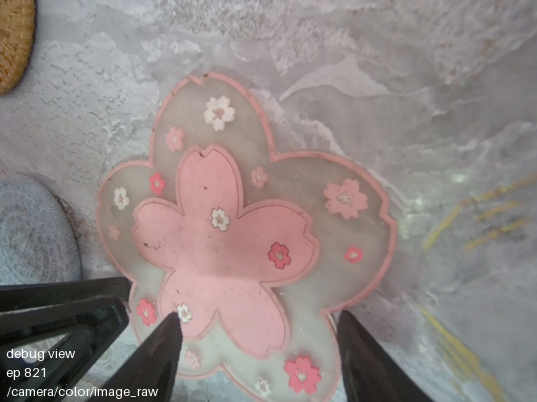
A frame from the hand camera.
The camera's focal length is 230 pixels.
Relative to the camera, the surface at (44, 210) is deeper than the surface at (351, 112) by 55 millimeters.
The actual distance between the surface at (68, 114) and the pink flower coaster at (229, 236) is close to 122 millimeters.
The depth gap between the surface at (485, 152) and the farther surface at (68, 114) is 51 millimeters.
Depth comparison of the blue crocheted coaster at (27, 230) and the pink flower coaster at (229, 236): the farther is the blue crocheted coaster.
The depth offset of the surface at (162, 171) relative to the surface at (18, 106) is -27 millimeters.
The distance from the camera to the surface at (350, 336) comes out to 83 millimeters.
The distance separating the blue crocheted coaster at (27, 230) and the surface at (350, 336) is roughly 210 millimeters.
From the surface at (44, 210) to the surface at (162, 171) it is 97 millimeters.
